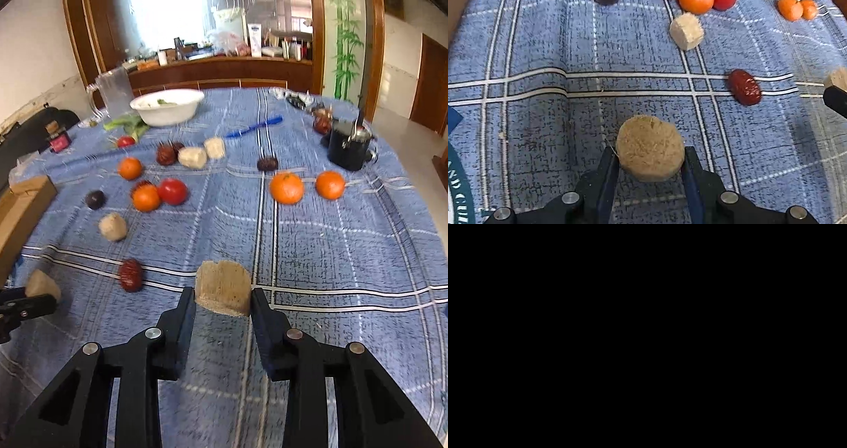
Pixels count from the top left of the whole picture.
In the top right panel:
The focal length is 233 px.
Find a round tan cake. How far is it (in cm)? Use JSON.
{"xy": [650, 147], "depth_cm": 10.3}
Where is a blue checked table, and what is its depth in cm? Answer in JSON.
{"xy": [545, 34], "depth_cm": 15.9}
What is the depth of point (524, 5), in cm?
16.8
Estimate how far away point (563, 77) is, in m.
0.15
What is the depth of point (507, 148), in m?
0.12
